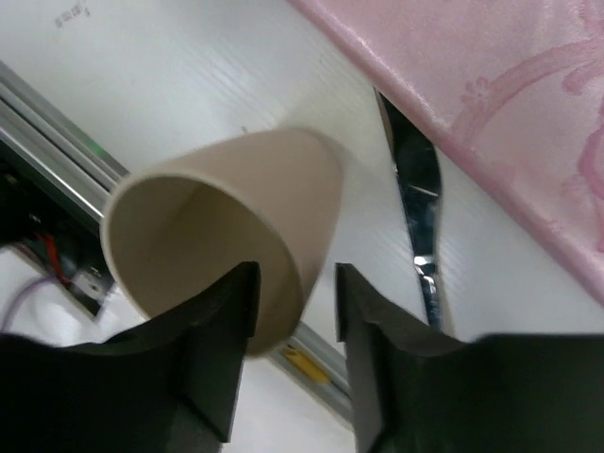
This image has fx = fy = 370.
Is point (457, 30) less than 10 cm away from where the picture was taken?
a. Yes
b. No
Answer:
b.
